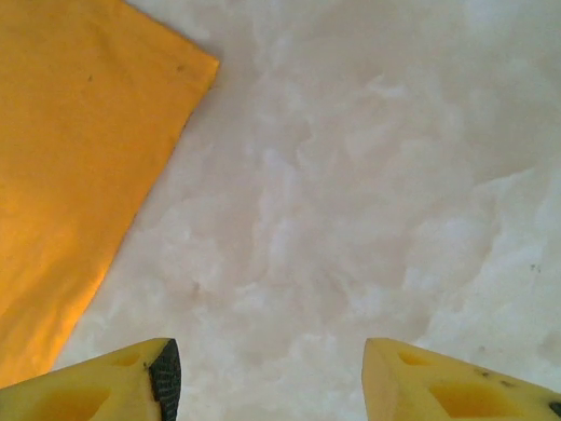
A string stretched from the spot at pixel x=133, y=86 to the spot at pixel x=208, y=366 would measure 17 centimetres.
Checking the spot at pixel x=347, y=254 against the spot at pixel x=39, y=43, the one with less depth is the spot at pixel x=347, y=254.
Relative to the camera, the spot at pixel x=133, y=86 sits at a depth of 25 centimetres.
Measured from the camera, the spot at pixel x=325, y=38 is 20 centimetres away.
The picture puts the spot at pixel x=208, y=366 at a depth of 23 centimetres.
The vector from the spot at pixel x=81, y=44 to the spot at pixel x=229, y=70 has a length of 11 centimetres.
